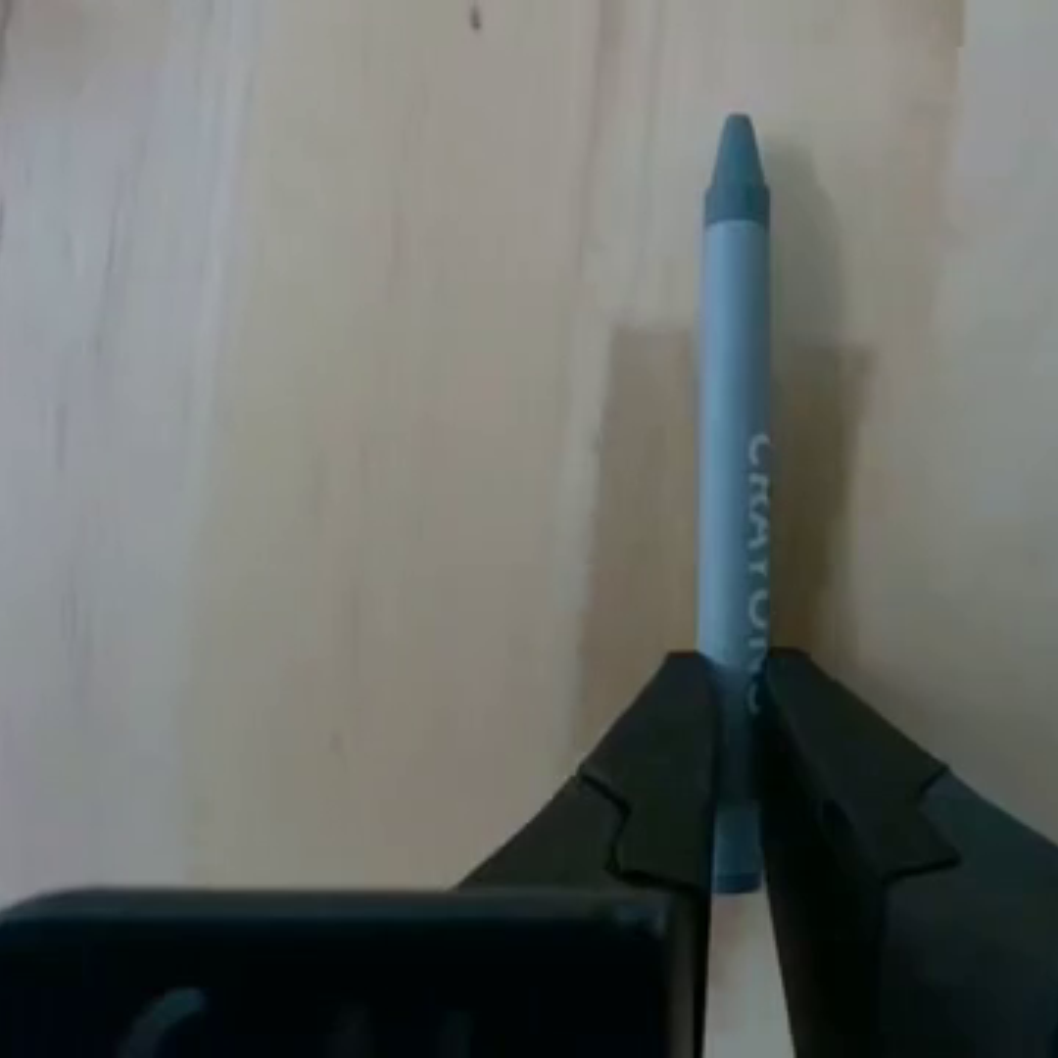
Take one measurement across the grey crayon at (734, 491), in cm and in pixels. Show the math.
True size ≈ 8.6 cm
Edge pixels: (729, 892), (739, 116)
Size in pixels = √((739 − 729)² + (892 − 116)²) = 776 px
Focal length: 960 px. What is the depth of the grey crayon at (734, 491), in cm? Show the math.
Distance from the camera = focal length × true size ÷ size in pixels = 960 × 8.6 ÷ 776 = 10.6 cm
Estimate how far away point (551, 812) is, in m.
0.069
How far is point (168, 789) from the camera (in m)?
0.121
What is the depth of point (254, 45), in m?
0.123
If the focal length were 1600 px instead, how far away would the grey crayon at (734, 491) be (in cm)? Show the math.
Distance from the camera = focal length × true size ÷ size in pixels = 1600 × 8.6 ÷ 776 = 17.7 cm
